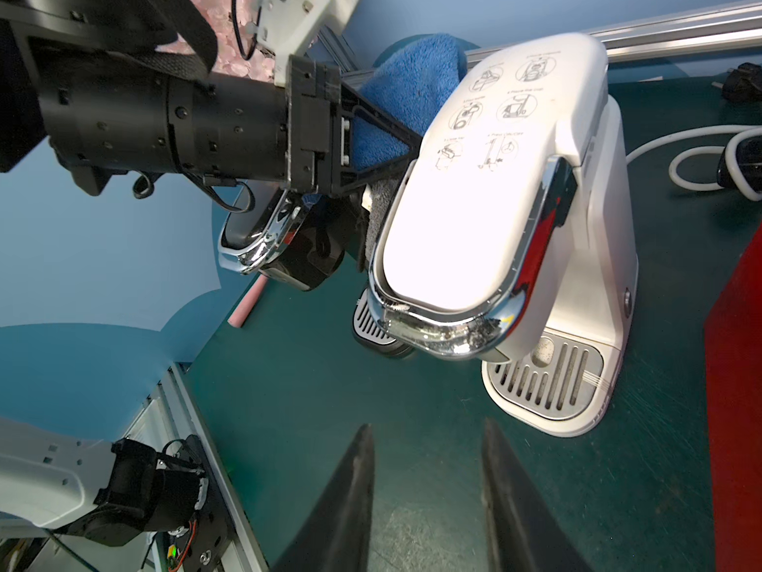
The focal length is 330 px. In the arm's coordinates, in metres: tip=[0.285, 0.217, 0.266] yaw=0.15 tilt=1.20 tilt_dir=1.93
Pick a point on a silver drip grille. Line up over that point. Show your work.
Silver drip grille: at (543, 381)
Where the gripper would land: (566, 520)
Error right in the image ≈ 0.009 m (measured parallel to the ground, though from here the point appears left of the landing spot)
Error up in the image ≈ 0.099 m
Image right, in the arm's axes = (cos(yaw), sin(yaw)) = (cos(0.15), sin(0.15)) = (0.989, 0.149)
Image up, in the arm's axes = (-sin(yaw), cos(yaw)) = (-0.149, 0.989)
Move = error right * image right + error up * image up = 0.009 * (0.989, 0.149) + 0.099 * (-0.149, 0.989) = (-0.006, 0.099) m
Target = tip + move = (0.285, 0.217) + (-0.006, 0.099) = (0.279, 0.316) m
Length of the move = sqrt((-0.006)^2 + 0.099^2) = 0.099 m
Lined up before the move (within 0.02 m)? 0.099 >= 0.02, so no
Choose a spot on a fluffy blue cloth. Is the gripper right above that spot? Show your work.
Fluffy blue cloth: at (413, 85)
Where the gripper would land: (566, 520)
Error right in the image ≈ -0.006 m
Error up in the image ≈ 0.222 m
Image right, in the arm's axes = (cos(yaw), sin(yaw)) = (cos(0.15), sin(0.15)) = (0.989, 0.149)
Image up, in the arm's axes = (-sin(yaw), cos(yaw)) = (-0.149, 0.989)
Move = error right * image right + error up * image up = -0.006 * (0.989, 0.149) + 0.222 * (-0.149, 0.989) = (-0.039, 0.219) m
Target = tip + move = (0.285, 0.217) + (-0.039, 0.219) = (0.246, 0.436) m
Length of the move = sqrt((-0.039)^2 + 0.219^2) = 0.222 m
Lined up (within 0.02 m)? 0.222 >= 0.02, so no
